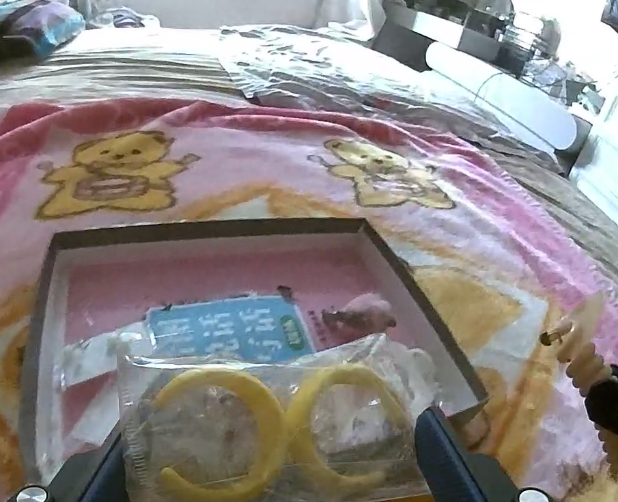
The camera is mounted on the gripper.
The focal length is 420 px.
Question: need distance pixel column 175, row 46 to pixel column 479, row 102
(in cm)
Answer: 144.6 cm

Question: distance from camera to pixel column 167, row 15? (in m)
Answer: 2.282 m

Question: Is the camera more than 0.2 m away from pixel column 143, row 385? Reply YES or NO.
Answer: NO

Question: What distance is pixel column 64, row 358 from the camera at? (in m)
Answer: 0.257 m

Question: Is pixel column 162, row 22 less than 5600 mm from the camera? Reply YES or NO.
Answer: YES

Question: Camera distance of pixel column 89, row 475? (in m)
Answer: 0.071 m

